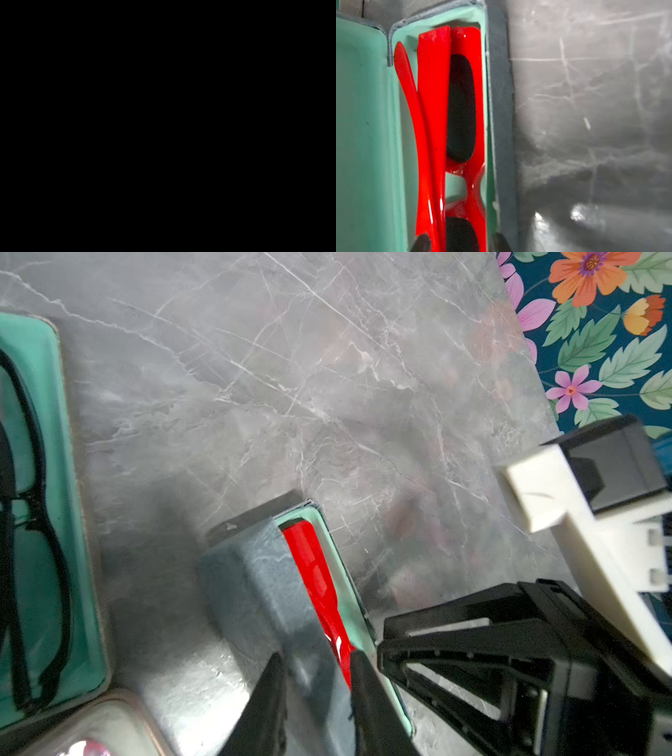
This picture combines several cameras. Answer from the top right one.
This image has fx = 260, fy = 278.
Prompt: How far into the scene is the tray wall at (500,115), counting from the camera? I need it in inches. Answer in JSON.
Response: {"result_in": 4}

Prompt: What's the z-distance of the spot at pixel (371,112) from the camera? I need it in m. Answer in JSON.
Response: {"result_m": 0.12}

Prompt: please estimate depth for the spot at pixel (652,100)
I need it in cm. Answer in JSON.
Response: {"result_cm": 9}

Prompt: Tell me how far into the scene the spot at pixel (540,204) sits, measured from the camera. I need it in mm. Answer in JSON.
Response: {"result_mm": 116}

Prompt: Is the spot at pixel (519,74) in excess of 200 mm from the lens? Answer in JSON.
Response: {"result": false}

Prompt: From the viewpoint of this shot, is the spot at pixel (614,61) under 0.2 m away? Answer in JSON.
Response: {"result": true}

